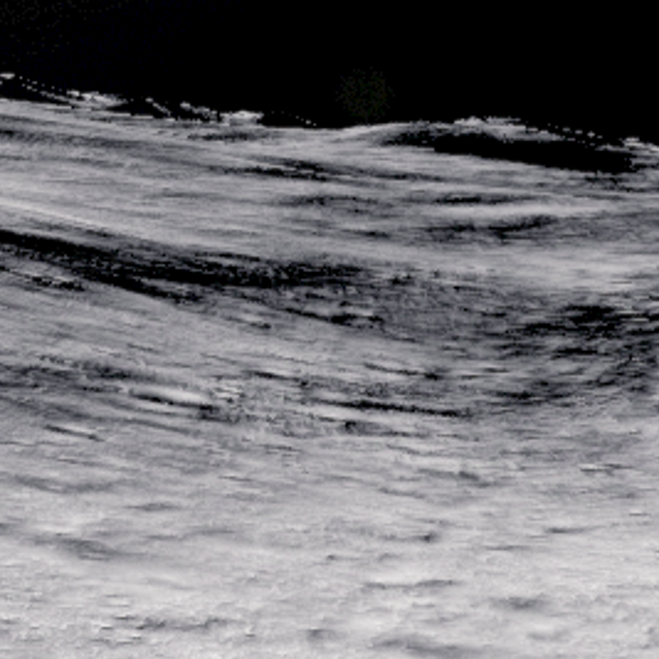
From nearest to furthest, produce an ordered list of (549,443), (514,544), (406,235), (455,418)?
(514,544) → (549,443) → (455,418) → (406,235)

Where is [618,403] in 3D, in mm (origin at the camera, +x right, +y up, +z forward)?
(9425, -2449, 24780)

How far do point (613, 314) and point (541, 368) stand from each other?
11.3 meters

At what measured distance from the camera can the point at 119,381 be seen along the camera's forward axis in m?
19.0

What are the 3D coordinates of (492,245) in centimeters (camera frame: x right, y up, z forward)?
(1241, 634, 5827)

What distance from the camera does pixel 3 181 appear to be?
5616cm

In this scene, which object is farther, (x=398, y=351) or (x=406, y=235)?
(x=406, y=235)

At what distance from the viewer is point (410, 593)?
9850 mm

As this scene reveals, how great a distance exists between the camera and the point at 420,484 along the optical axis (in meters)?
15.6

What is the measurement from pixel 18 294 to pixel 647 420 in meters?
18.7

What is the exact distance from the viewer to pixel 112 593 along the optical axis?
28.8 feet

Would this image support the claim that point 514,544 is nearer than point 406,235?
Yes

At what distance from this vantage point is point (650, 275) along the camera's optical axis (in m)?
50.1

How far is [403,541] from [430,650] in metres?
3.65

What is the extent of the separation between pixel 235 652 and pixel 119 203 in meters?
47.5

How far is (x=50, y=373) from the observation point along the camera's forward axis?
18.5m

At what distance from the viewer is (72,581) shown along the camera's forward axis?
8.96m

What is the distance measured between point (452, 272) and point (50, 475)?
34014 mm

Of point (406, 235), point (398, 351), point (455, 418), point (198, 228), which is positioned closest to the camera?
point (455, 418)

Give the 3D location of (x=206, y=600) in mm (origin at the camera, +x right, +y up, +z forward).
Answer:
(-1141, -2725, 8905)

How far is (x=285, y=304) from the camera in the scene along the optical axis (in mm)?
32035

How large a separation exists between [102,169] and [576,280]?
156 ft
